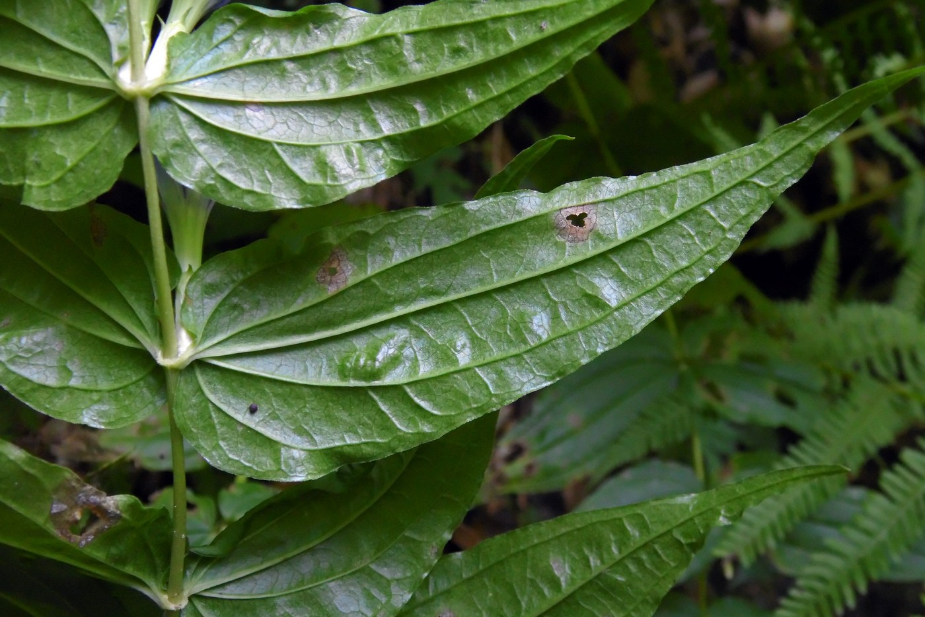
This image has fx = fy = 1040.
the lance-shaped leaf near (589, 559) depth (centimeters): 11.7
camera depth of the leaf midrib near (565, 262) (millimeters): 111
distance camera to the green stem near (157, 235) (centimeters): 11.1
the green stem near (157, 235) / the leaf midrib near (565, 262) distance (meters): 0.044
